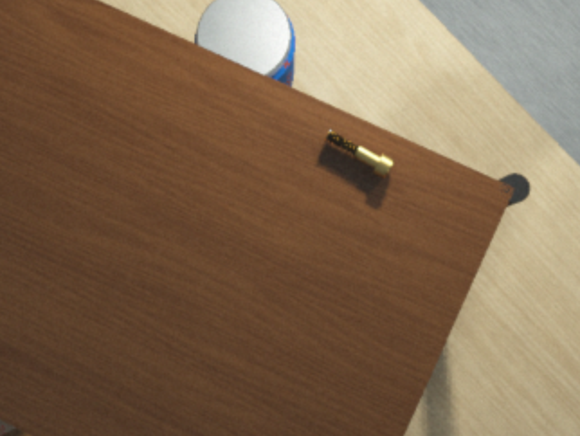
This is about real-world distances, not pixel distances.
**how far between the spot at pixel (217, 35) and the spot at pixel (566, 143)
Roughly is fine.**
My estimate is 1126 mm.

**I'd like to know how much farther the spot at pixel (263, 31) is than the spot at pixel (60, 175) from where the camera is. Roughly is fine.**
Around 196 mm, I think.

**Of the spot at pixel (566, 143) and the spot at pixel (35, 422), which is a longer way from the camera?**
The spot at pixel (566, 143).

**What's the distance to the spot at pixel (217, 35) from the camera position? Roughly is fine.**
660 mm, roughly.

**What distance is the spot at pixel (546, 69) from the camera at? Roughly is fine.**
Maybe 1625 mm.

**i need the depth for the spot at pixel (222, 65)
Roughly is fine.**
Looks like 471 mm.

**Measure the straight-line distance from the spot at pixel (546, 69) to the spot at pixel (60, 175). Roughly is fine.**
It's about 1353 mm.

